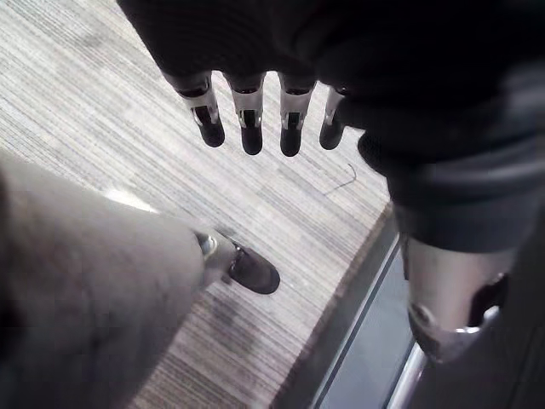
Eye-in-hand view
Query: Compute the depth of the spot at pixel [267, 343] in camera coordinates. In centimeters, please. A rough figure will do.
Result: Around 49cm.
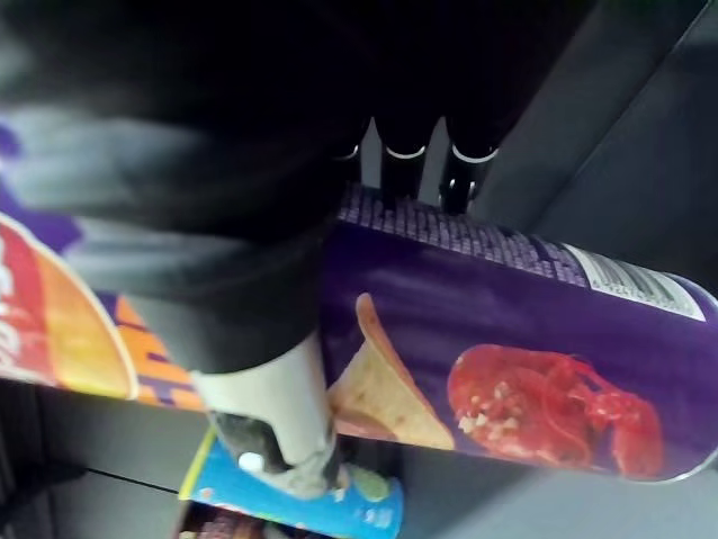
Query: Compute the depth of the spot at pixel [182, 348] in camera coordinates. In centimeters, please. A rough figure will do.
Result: Around 6cm.
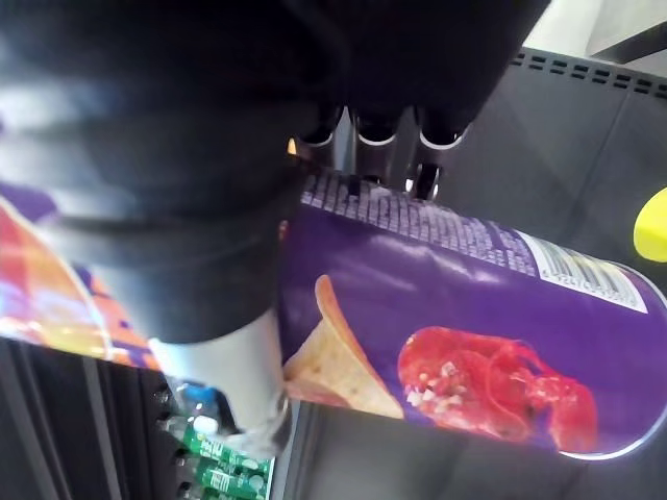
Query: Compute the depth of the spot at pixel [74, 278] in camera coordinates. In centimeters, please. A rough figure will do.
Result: Around 8cm.
